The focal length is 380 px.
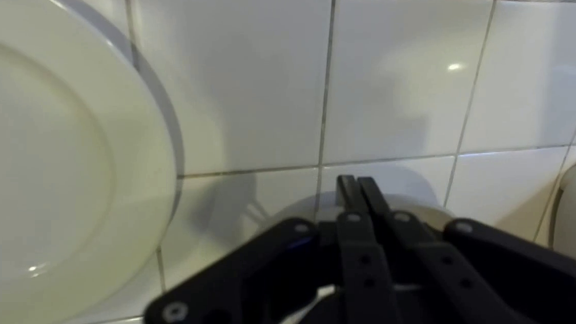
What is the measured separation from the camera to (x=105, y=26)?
19.4cm

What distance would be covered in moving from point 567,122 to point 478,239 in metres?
0.266

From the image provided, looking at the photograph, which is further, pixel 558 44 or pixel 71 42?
pixel 558 44

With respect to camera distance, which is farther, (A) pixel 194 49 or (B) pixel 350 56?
(B) pixel 350 56

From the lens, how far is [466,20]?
244 millimetres

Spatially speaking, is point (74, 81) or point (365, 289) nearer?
point (365, 289)

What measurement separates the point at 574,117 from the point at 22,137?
15.42 inches

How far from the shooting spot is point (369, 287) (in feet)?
0.287

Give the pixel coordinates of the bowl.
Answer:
(430, 215)

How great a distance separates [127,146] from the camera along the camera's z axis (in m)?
0.205

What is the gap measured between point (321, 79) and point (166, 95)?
94 mm

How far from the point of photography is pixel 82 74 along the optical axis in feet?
0.610

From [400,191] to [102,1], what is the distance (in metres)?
0.234

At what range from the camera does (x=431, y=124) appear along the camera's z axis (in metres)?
0.273

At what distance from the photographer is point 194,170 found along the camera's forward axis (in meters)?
0.241

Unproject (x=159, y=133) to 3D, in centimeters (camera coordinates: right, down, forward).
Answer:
(-6.9, -1.5, 20.3)

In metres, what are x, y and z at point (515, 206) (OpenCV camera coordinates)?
(0.204, 0.040, 0.336)

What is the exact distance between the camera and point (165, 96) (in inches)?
8.55
